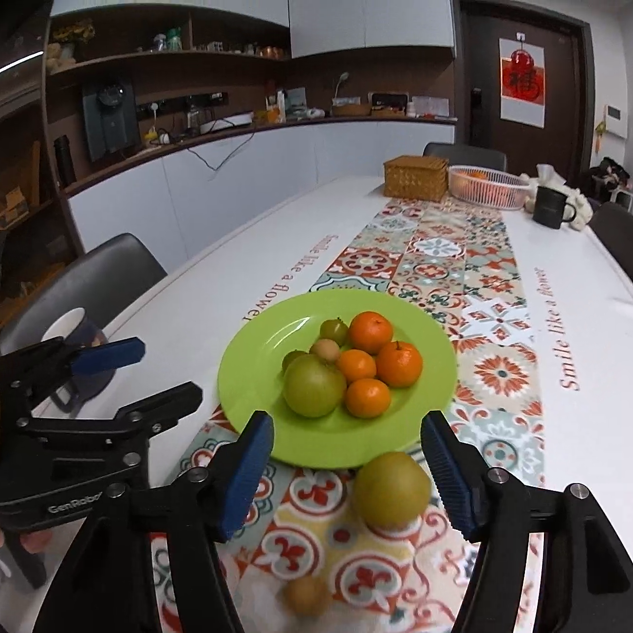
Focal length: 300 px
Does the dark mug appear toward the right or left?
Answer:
Right
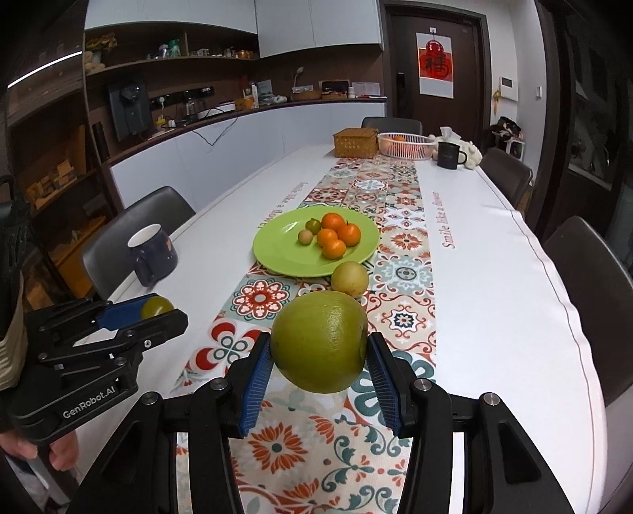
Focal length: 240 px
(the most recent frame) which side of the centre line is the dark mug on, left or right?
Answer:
Left
